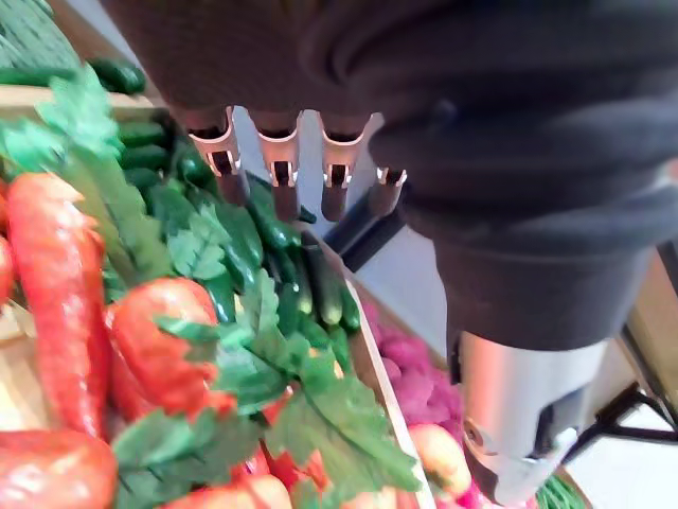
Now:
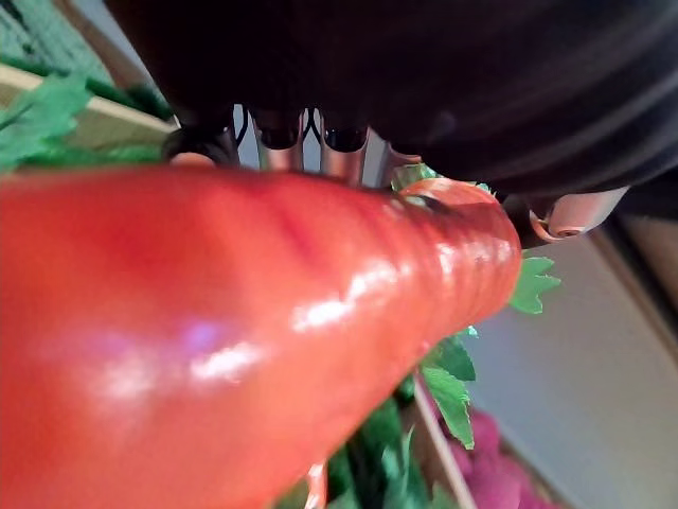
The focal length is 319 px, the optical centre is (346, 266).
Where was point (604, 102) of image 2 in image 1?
on the gripper
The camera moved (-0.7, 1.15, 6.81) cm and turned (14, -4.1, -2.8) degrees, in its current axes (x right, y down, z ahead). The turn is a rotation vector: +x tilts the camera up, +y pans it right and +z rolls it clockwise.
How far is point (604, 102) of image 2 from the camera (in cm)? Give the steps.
Same point in image 1: it moves with the camera, so can't triangulate
Depth by eye ~ 5.5 cm
